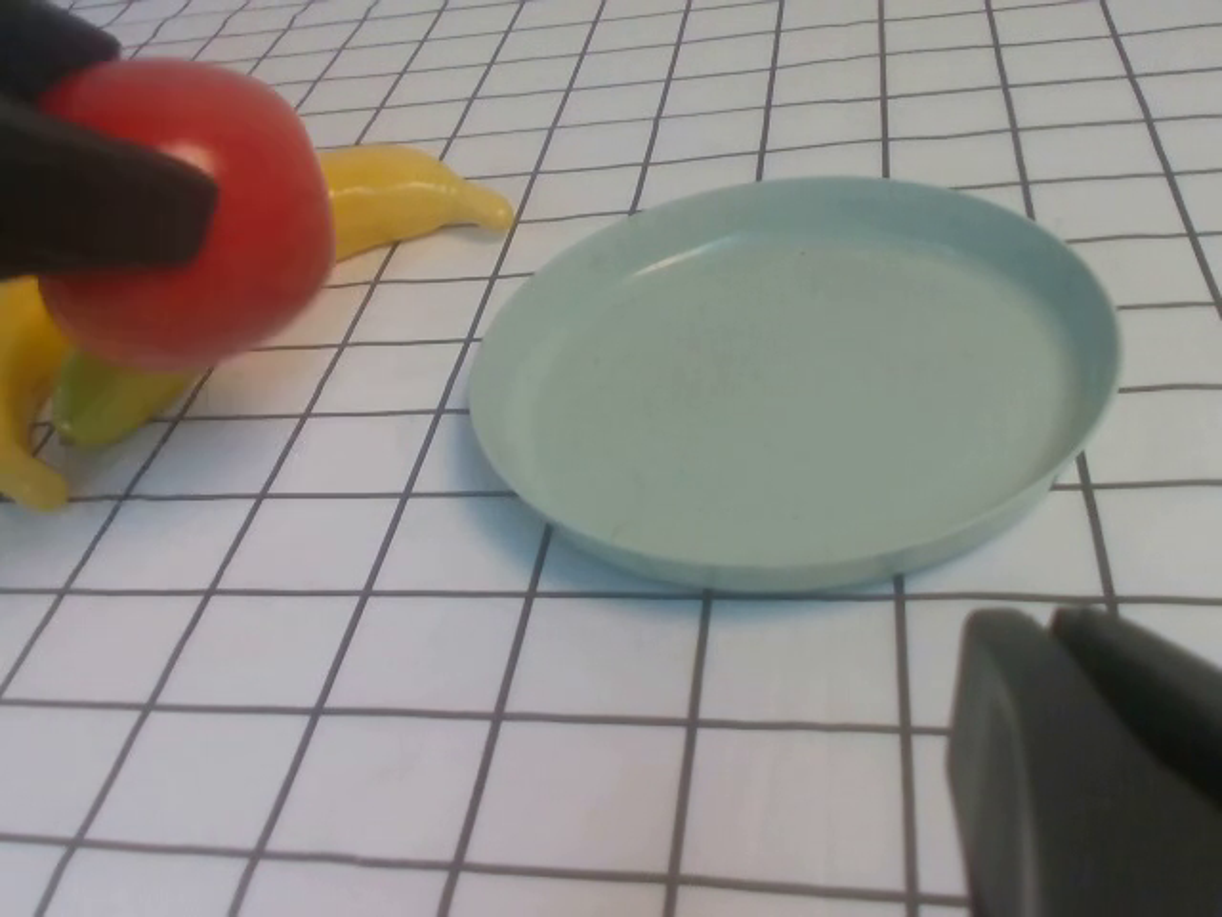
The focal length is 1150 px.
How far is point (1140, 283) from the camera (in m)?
0.374
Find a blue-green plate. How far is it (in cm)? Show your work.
Position in the image: (802, 365)
Edges: (470, 384), (1116, 384)
Size in the image = 1116 − 470 = 646 px
Actual size ≈ 19.2 cm
Depth = focal length × actual size / size in the image = 1150 × 19.2 / 646 = 34.2 cm
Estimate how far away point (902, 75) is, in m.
0.517
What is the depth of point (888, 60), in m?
0.530
